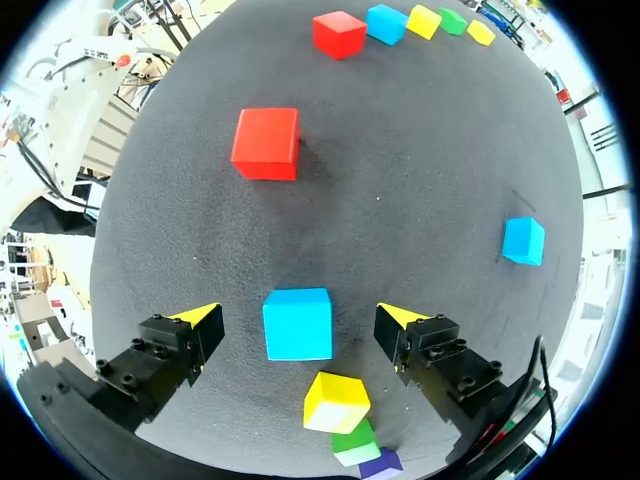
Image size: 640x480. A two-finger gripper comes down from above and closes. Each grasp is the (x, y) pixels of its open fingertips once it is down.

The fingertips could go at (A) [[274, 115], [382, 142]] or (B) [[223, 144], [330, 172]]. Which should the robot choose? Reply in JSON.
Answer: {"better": "B", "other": "slips"}

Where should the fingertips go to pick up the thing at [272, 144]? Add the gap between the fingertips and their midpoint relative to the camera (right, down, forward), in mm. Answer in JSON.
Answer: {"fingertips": [[229, 153], [318, 152]], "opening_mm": 52, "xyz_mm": [-19, -45, 111]}

